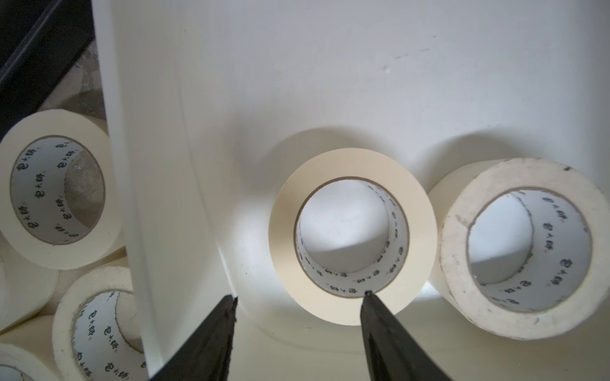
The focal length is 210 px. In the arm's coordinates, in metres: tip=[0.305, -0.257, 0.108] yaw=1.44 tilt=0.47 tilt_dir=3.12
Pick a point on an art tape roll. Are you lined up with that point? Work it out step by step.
Art tape roll: at (327, 291)
Going straight down, the gripper lands at: (307, 259)
Gap right in the image ≈ 0.015 m
Gap up in the image ≈ -0.019 m
Image right, in the arm's axes = (cos(yaw), sin(yaw)) = (cos(1.44), sin(1.44)) = (0.130, 0.991)
Image up, in the arm's axes = (-sin(yaw), cos(yaw)) = (-0.991, 0.130)
Move = gap right × image right + gap up × image up = 0.015 × (0.130, 0.991) + (-0.019) × (-0.991, 0.130) = (0.021, 0.012) m
Target = tip + move = (0.305, -0.257) + (0.021, 0.012) = (0.326, -0.245) m
Distance to move = √(0.021² + 0.012²) = 0.024 m
Lined up (within 0.02 m)? 0.024 ≥ 0.02, so no
